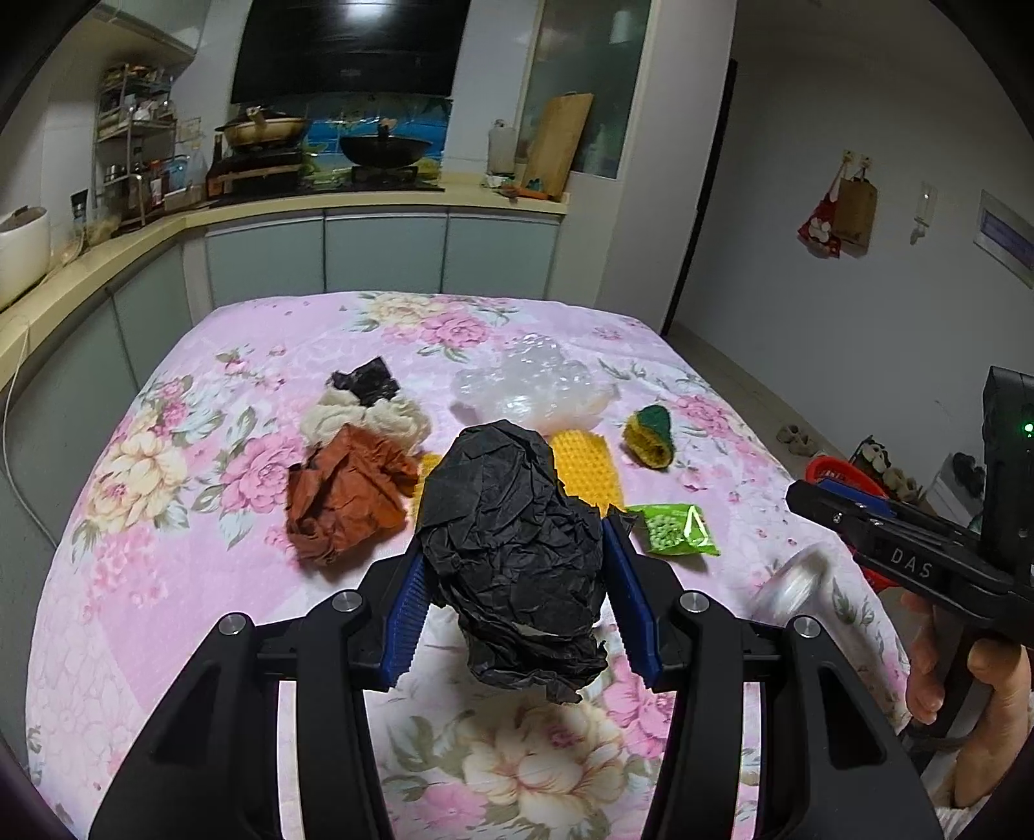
Of the two, the crumpled black paper wad and the green scourer, the one nearest the camera is the crumpled black paper wad.
A grasp on the green scourer requires a jaw opening of about 4 cm.
